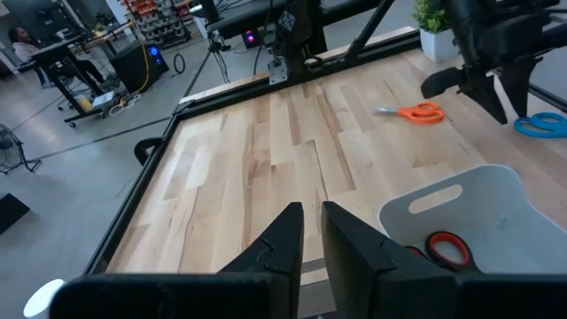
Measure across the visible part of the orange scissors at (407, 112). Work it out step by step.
Real span ≈ 11.8 cm
Edges: (375, 112), (442, 112)
Apparent span = 442 − 375 = 67 px
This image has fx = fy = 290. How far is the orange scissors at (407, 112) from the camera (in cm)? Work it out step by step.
Depth = focal length × real span / apparent span = 290 × 11.8 / 67 = 51.1 cm
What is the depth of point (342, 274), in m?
0.080
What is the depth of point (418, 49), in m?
0.725
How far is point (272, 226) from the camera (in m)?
0.082
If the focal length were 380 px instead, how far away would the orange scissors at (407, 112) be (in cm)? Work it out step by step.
Depth = focal length × real span / apparent span = 380 × 11.8 / 67 = 66.9 cm
